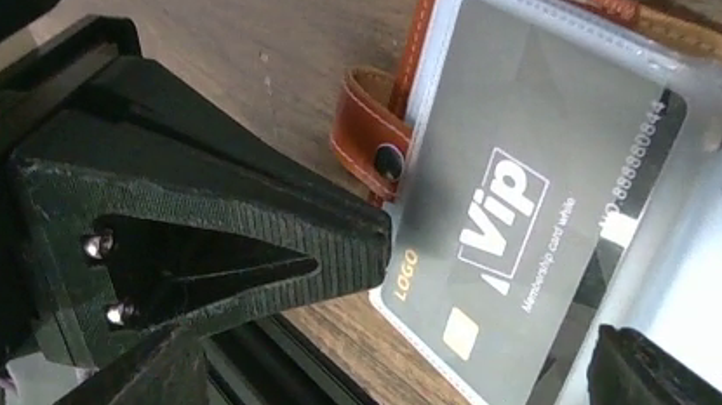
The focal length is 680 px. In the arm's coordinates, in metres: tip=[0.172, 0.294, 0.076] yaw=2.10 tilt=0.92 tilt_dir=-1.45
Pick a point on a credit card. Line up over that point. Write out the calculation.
Credit card: at (543, 145)
Spot straight below the gripper: (612, 284)
Gap right in the picture ≈ -0.015 m
Gap up in the picture ≈ 0.025 m
Picture right, in the arm's axes = (cos(yaw), sin(yaw)) = (cos(2.10), sin(2.10)) = (-0.505, 0.863)
Picture up, in the arm's axes = (-sin(yaw), cos(yaw)) = (-0.863, -0.505)
Move = gap right × picture right + gap up × picture up = -0.015 × (-0.505, 0.863) + 0.025 × (-0.863, -0.505) = (-0.014, -0.026) m
Target = tip + move = (0.172, 0.294) + (-0.014, -0.026) = (0.158, 0.268) m
Distance to move = √((-0.014)² + (-0.026)²) = 0.030 m
Lined up before moving (within 0.02 m)? 0.030 ≥ 0.02, so no
